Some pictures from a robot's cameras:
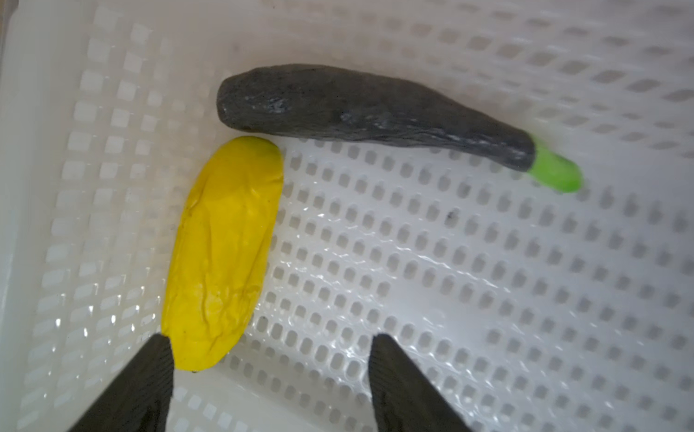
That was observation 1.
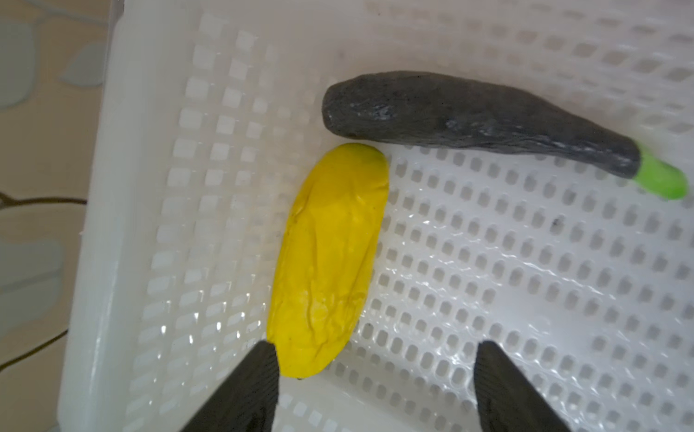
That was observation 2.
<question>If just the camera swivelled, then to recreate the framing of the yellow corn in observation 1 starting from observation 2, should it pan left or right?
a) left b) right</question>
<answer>b) right</answer>
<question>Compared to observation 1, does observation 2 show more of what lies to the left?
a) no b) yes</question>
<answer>b) yes</answer>
